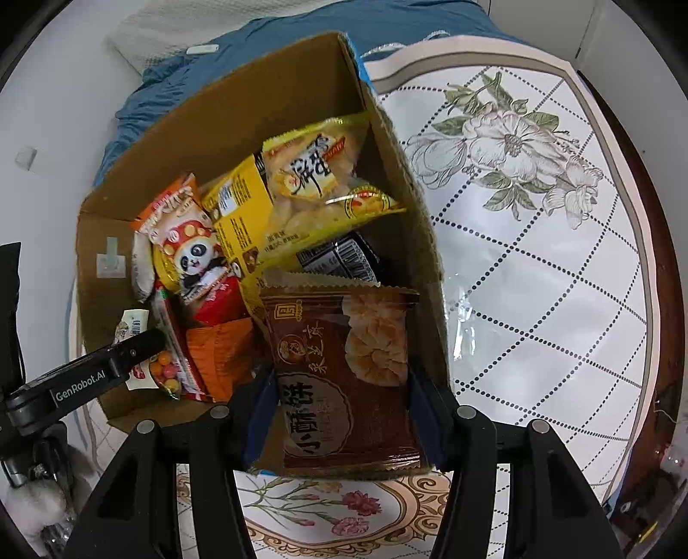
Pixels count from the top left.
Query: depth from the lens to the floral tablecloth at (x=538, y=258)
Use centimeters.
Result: 15.0 centimeters
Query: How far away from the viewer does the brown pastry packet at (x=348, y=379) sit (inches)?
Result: 3.9 inches
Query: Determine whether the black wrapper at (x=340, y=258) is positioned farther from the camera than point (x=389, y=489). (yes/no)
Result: no
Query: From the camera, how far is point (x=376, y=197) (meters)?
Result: 0.119 meters
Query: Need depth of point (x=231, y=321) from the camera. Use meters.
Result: 0.195 meters
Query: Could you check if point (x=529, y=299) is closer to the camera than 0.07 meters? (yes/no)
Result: no
